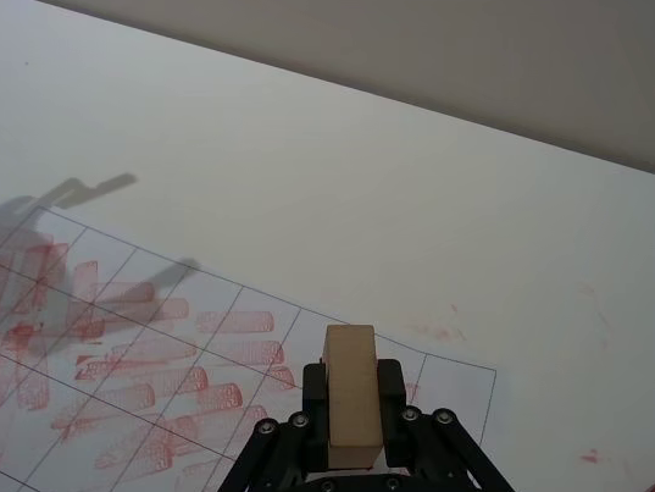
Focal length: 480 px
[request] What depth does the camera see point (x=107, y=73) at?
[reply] 36.3 cm
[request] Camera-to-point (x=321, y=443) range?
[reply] 14.6 cm
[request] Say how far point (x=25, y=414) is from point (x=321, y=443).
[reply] 15.0 cm
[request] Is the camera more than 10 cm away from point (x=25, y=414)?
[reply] Yep
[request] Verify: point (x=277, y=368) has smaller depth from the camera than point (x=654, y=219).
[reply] Yep
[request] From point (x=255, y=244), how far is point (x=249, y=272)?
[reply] 1.9 cm
